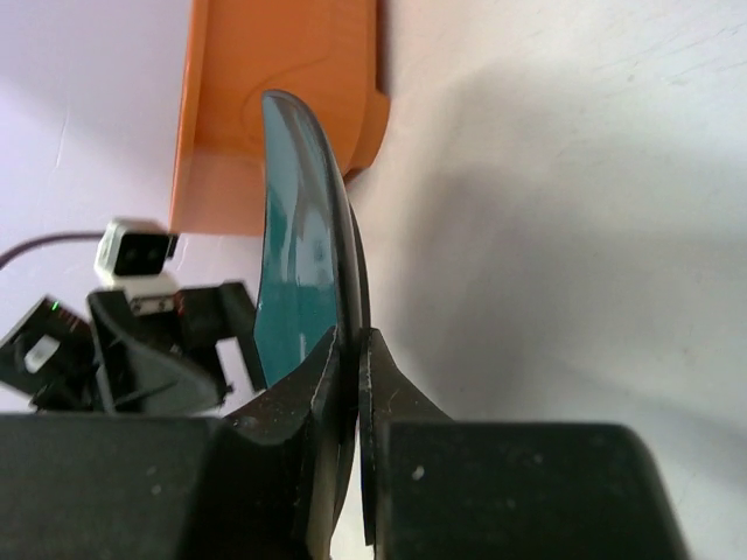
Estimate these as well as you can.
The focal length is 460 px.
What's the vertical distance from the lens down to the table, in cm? 17.0 cm
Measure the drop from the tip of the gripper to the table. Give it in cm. 11.2 cm
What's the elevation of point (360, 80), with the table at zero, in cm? 3.3 cm
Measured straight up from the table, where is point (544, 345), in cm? 0.0 cm
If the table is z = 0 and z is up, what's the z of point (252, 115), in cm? 12.0 cm
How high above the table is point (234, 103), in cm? 13.4 cm
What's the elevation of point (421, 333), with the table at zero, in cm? 0.0 cm
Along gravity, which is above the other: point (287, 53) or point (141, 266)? point (141, 266)
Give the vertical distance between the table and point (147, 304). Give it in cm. 18.1 cm
